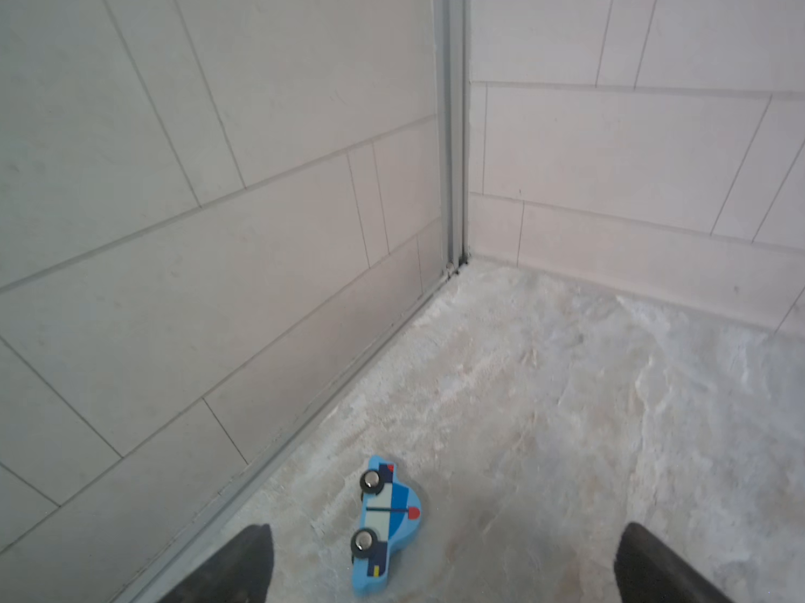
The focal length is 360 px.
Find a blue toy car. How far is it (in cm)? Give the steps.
Position in the image: (385, 525)
Edge pixels: (359, 523), (417, 532)
Apparent span = sqrt((417 - 359)^2 + (532 - 523)^2) = 59 px
Physical span ≈ 3.6 cm
Distance from the camera = focal length * physical span / apparent span = 360 * 3.6 / 59 = 22.0 cm
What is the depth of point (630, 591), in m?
0.084
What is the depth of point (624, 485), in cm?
25.6
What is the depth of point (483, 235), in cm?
52.4
